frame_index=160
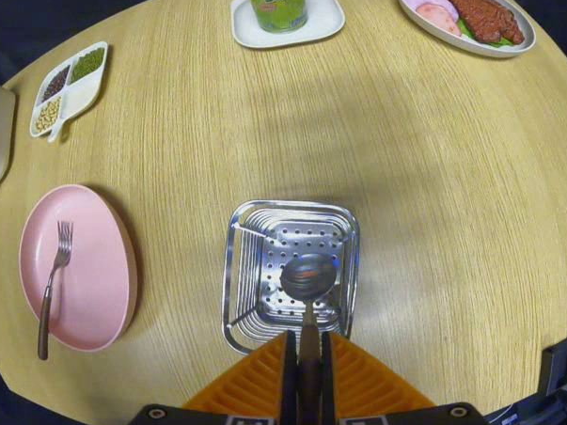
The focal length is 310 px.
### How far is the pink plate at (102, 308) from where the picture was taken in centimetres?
about 28.8 centimetres

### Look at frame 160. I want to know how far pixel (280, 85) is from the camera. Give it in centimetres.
about 30.4 centimetres

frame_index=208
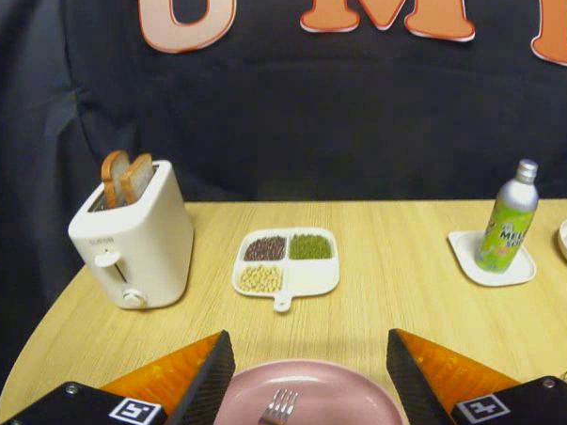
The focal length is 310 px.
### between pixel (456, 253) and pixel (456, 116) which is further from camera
pixel (456, 116)

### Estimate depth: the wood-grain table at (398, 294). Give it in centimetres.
about 40.5 centimetres

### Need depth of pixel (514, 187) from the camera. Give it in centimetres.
about 32.5 centimetres

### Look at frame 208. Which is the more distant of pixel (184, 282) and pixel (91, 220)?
pixel (184, 282)

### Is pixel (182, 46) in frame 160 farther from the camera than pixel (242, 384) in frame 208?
yes

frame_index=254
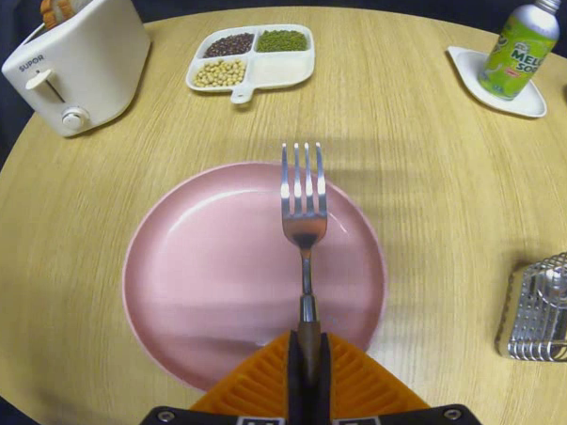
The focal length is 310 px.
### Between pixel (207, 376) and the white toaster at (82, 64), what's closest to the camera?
pixel (207, 376)

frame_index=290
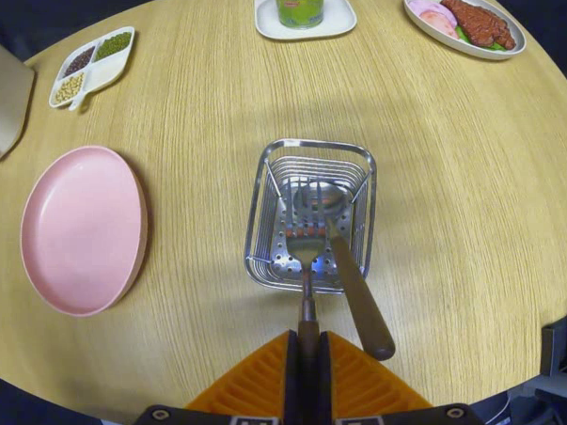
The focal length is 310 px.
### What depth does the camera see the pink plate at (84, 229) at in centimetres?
about 30.9 centimetres

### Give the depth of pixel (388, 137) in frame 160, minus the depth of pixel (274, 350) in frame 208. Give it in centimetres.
-7.6 centimetres

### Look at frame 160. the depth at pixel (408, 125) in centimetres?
about 27.1 centimetres

